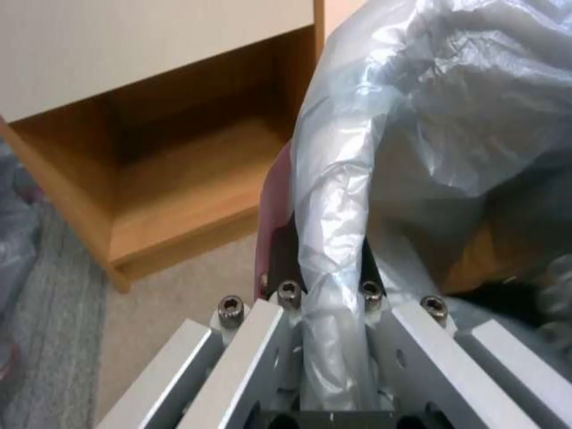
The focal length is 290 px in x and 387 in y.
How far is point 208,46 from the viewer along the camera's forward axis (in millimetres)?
346

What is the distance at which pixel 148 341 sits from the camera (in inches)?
18.67

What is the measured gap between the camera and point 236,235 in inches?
21.67

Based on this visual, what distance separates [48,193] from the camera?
0.385m

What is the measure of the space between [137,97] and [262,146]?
11.97 inches

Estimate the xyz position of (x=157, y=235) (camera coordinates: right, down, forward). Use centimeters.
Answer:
(-22.2, 2.6, 50.4)

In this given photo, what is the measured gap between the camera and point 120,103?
0.641 metres

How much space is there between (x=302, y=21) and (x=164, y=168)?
1.210ft

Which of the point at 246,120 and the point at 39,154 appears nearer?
the point at 39,154

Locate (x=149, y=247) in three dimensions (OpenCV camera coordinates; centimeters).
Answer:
(-23.1, 4.2, 49.3)

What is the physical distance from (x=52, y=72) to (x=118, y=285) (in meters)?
0.296

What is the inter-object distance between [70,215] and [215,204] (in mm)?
215

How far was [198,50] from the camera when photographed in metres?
0.346

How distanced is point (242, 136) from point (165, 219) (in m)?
0.204

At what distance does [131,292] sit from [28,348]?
17.3 cm

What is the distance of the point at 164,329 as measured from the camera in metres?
0.481

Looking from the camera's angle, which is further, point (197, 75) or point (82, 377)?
point (197, 75)

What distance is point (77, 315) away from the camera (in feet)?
1.692

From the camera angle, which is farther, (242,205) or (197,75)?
(197,75)

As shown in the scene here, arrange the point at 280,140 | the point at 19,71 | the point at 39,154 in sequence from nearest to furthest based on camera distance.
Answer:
the point at 19,71, the point at 39,154, the point at 280,140

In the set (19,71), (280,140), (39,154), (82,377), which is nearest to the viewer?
(19,71)

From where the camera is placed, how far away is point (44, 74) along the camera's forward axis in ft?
1.002

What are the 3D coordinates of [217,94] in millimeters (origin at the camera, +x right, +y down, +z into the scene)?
(-163, -217, 699)
